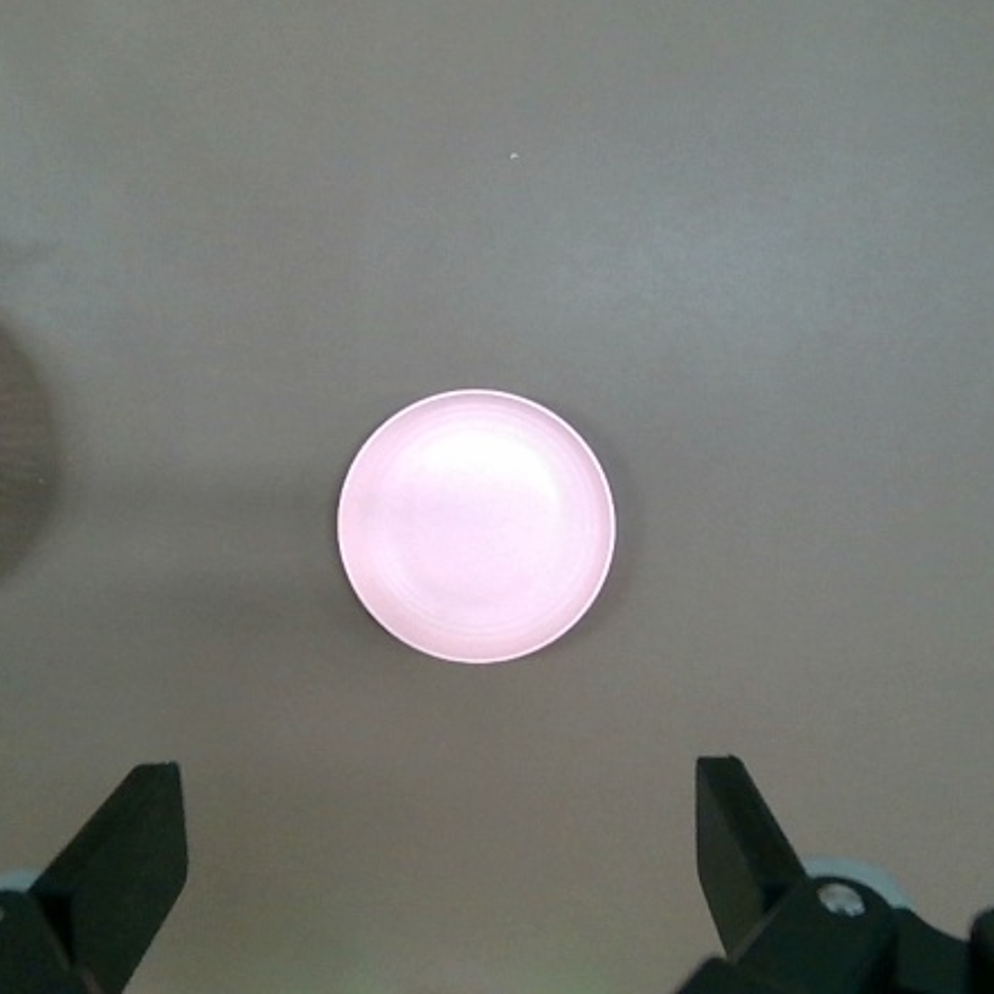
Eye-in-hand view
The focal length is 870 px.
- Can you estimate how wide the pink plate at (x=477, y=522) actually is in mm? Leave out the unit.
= 198
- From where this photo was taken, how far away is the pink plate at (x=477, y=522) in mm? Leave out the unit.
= 631
